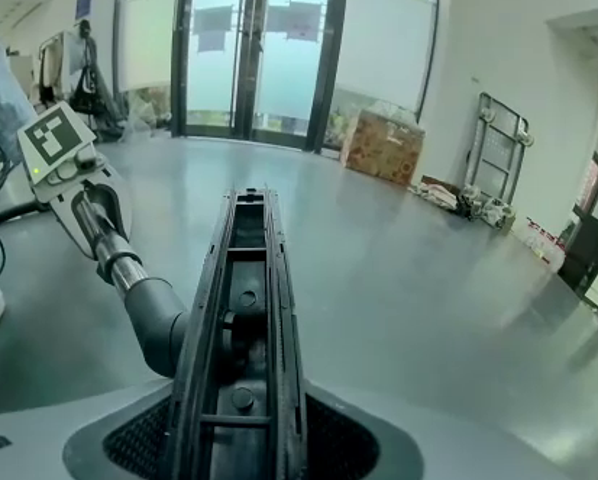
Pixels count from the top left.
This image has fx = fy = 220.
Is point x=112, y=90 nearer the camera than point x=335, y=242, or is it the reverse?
point x=335, y=242
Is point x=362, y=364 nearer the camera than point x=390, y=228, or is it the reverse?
point x=362, y=364
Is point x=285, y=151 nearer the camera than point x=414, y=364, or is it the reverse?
point x=414, y=364
